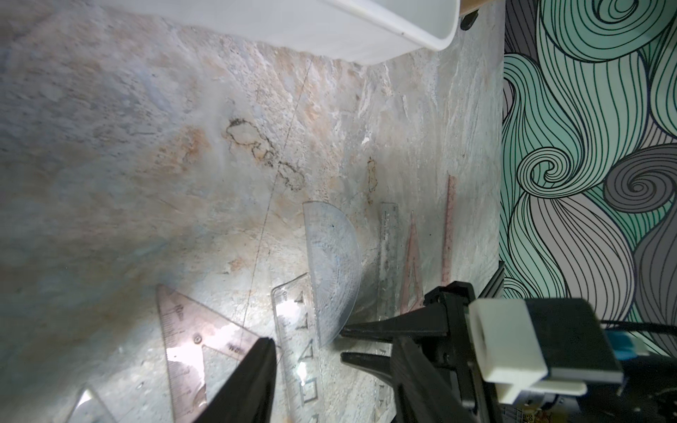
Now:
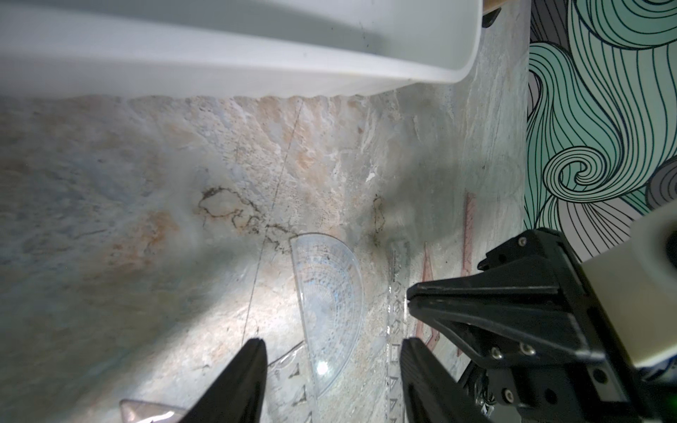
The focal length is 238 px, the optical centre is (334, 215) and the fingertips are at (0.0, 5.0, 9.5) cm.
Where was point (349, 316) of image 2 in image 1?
[345, 262]
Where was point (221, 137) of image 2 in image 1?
[246, 77]
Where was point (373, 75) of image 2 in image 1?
[374, 18]
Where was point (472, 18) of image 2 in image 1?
[452, 3]
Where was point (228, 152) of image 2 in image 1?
[251, 91]
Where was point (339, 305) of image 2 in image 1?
[337, 248]
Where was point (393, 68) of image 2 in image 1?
[390, 17]
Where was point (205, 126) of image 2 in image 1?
[234, 65]
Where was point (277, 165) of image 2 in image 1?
[289, 111]
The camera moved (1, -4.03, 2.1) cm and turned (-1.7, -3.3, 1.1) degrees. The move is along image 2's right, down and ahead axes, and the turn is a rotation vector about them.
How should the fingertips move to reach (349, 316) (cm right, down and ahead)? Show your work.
Match in image 1: (345, 262)
Lens distortion: small
Without the rotation = (345, 262) rotated by (1.7, 3.3, -1.1) degrees = (360, 255)
Shift in y = 255 - 316 = -61 px
Pixels from centre = 255 - 215 = 40 px
Depth = (focal length * move down - pixels from centre * move ahead) / shift = (238 * (-4.03) - 40 * 2.1) / (-61) = (-959.14 - 84) / (-61) = -1043.14 / (-61) = 17.1 cm
Right of the camera ~ 1.1 cm
Down from the camera ~ 6.8 cm
Offset = (right, down, depth) - fingertips = (1.1, 6.8, 17.1) - (0.0, 5.0, 9.5) = (1.1, 1.8, 7.6) cm
Is that point where the fingertips would close? no
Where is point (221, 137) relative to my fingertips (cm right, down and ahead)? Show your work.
Match in image 1: (246, 77)
Lens distortion: small, but non-square pixels can throw off triangulation
Depth by eye ~ 11.1 cm
Right of the camera ~ -5.2 cm
Down from the camera ~ -3.4 cm
Offset = (right, down, depth) - fingertips = (-5.2, -3.4, 11.1) - (0.0, 5.0, 9.5) = (-5.2, -8.4, 1.6) cm
Is that point where the fingertips would close? no
